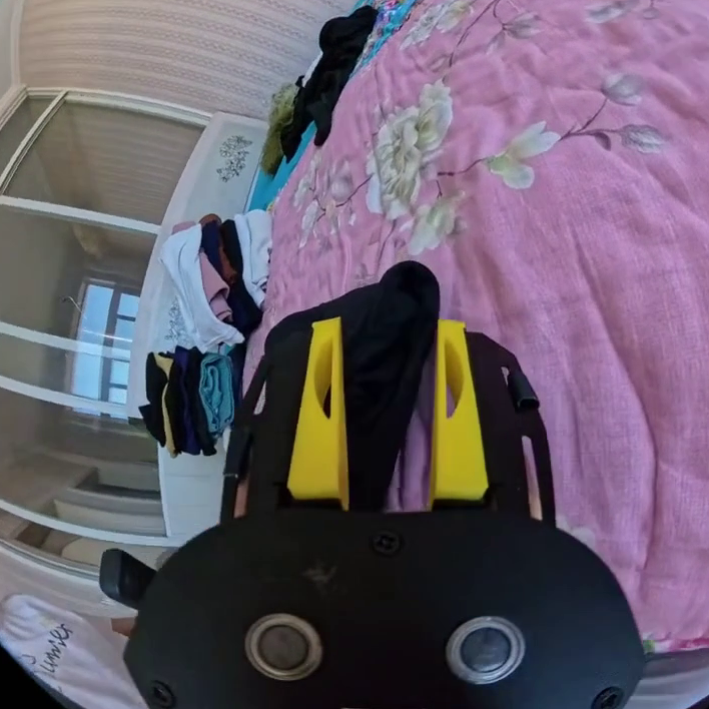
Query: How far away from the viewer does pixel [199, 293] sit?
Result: Approximately 61.0 centimetres.
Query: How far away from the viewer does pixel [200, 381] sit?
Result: Approximately 74.8 centimetres.
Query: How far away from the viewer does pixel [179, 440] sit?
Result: Approximately 74.3 centimetres.
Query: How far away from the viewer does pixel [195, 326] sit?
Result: Approximately 69.8 centimetres.
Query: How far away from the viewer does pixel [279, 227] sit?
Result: Approximately 65.1 centimetres.
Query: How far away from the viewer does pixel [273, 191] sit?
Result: Approximately 94.0 centimetres.
